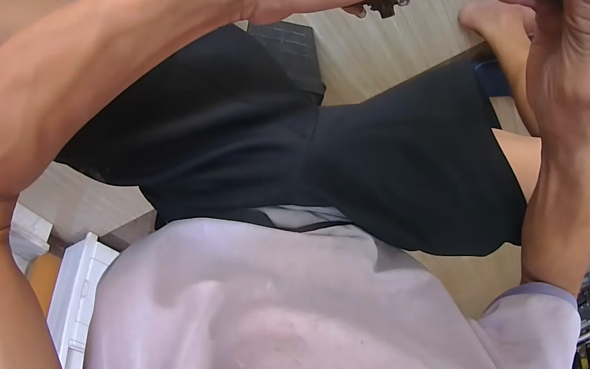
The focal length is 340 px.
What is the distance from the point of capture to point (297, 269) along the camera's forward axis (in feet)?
1.047

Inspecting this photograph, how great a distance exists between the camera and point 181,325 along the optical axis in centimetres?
16.8

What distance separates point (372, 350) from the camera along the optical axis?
221 mm

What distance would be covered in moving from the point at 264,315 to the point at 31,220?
124.8 centimetres

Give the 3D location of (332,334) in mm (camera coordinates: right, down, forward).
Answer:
(27, 108, 227)

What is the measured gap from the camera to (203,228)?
0.955 ft

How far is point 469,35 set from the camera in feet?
1.898

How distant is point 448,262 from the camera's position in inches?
58.73

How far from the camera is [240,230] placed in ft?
1.028

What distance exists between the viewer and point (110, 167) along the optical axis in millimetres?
292

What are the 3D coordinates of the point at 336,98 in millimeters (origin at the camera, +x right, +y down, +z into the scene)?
(86, -175, 686)

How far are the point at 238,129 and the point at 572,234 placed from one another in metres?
0.332

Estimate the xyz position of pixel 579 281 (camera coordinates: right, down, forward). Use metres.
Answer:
(0.295, 0.112, 0.255)

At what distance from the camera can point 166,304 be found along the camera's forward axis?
0.596 ft
